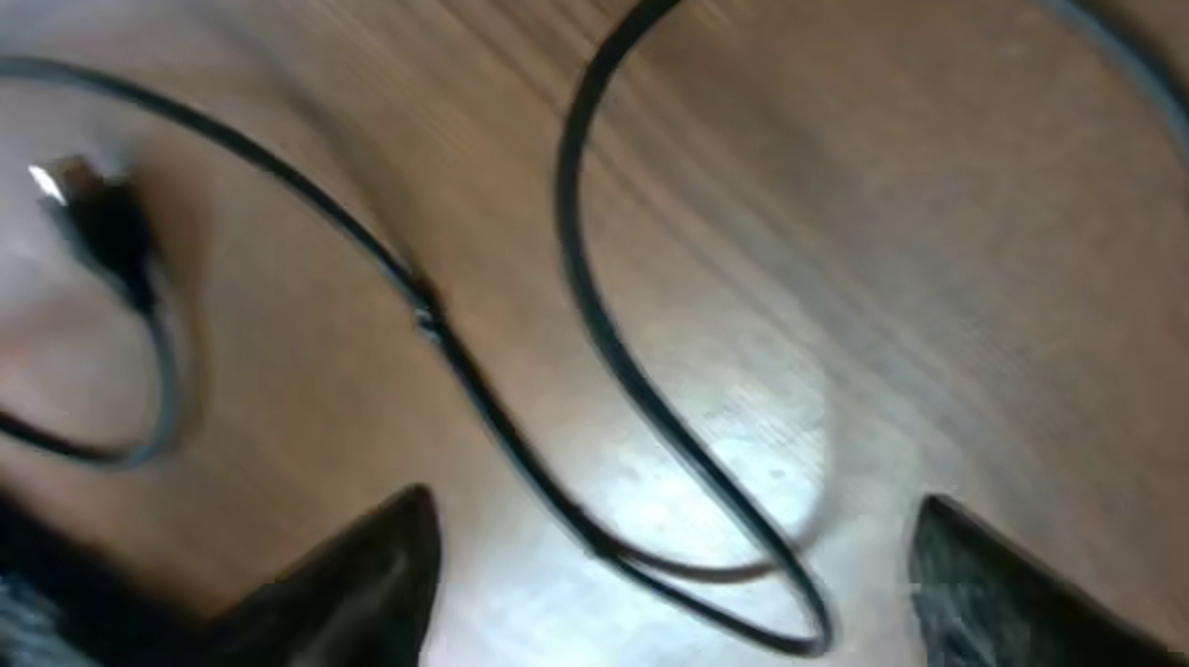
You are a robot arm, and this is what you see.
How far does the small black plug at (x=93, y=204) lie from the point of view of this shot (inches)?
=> 8.6
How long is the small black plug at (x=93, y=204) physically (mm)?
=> 53
